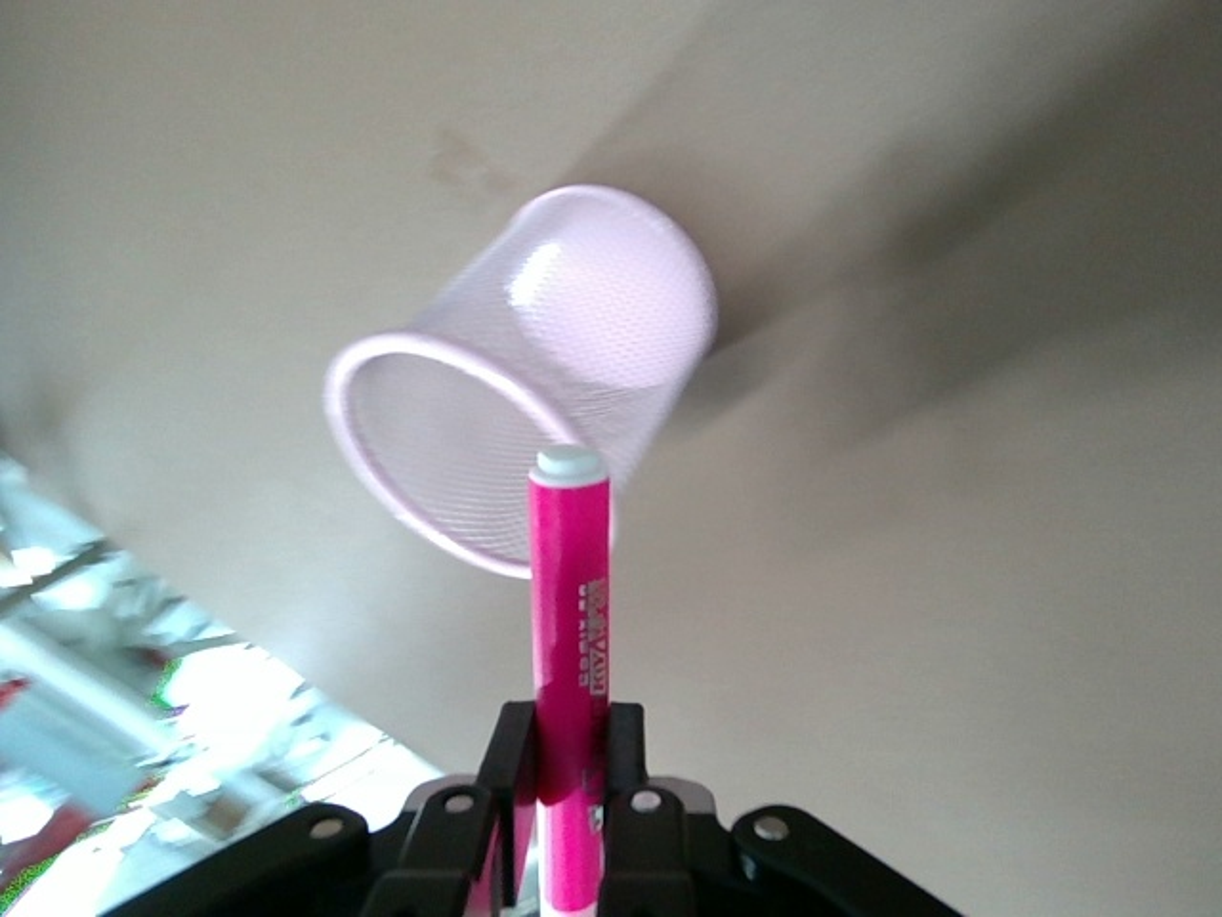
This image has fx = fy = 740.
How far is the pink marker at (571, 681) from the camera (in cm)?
14.8
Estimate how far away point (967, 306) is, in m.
0.217
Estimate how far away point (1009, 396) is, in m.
0.231
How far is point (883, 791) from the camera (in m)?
0.448
